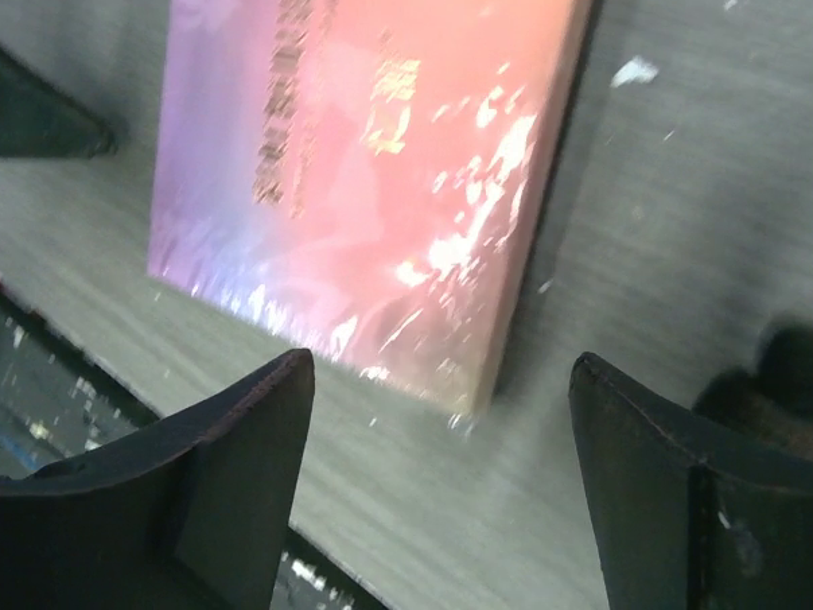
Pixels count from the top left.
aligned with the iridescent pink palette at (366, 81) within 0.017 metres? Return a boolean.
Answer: False
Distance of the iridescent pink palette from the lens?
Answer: 0.172 metres.
